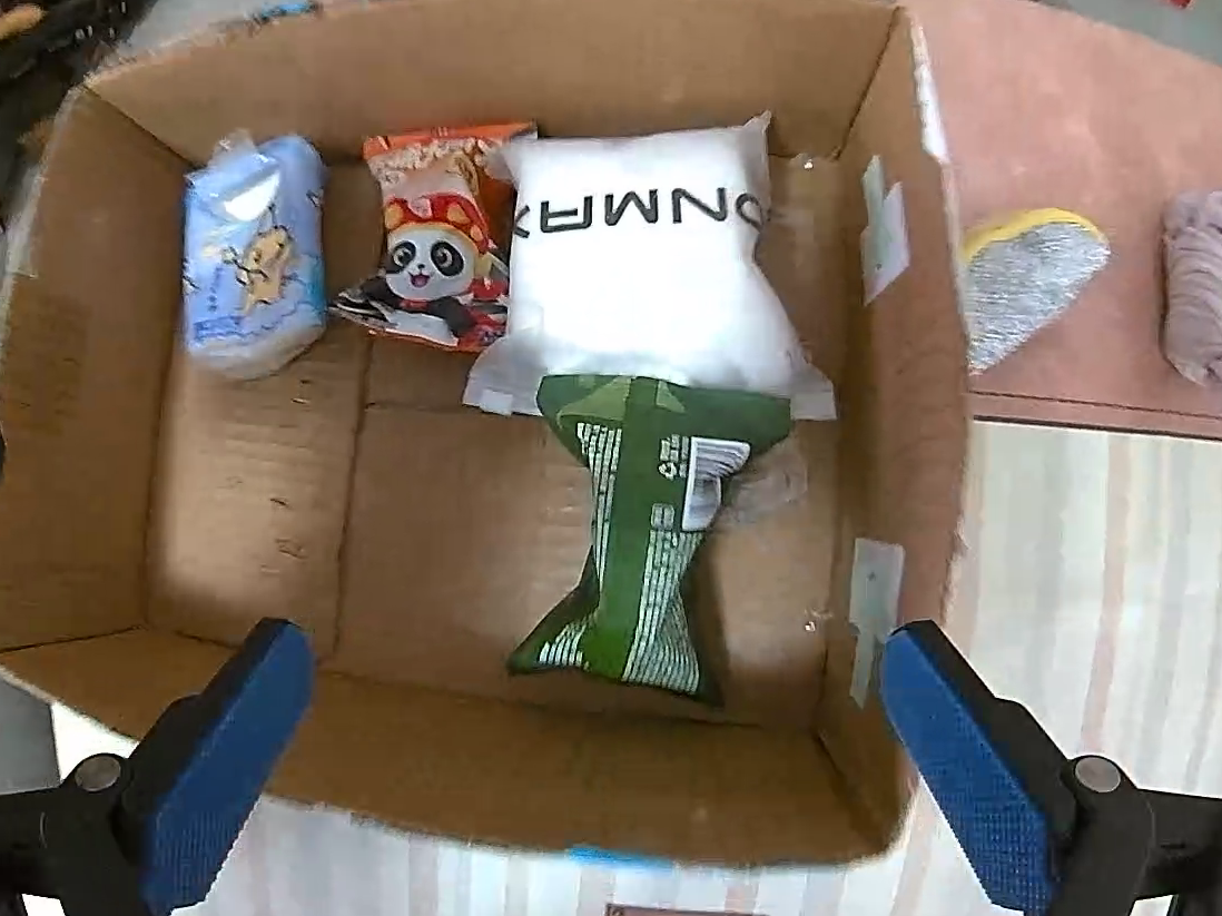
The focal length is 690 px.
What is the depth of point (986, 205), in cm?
27.1
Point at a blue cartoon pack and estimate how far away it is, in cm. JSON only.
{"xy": [256, 258], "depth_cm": 26.8}
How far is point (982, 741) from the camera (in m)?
0.07
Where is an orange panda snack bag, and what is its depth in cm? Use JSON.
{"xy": [440, 253], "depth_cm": 25.3}
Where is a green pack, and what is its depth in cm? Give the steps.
Location: (640, 542)
Opposite edges: (622, 684), (670, 381)
Span in the image = √((670 − 622)² + (684 − 381)²) = 307 px
Actual span ≈ 10.2 cm
Depth = focal length × actual span ÷ span in the image = 690 × 10.2 ÷ 307 = 22.9 cm
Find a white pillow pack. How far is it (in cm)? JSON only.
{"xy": [651, 264], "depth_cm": 21.8}
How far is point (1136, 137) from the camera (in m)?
0.26
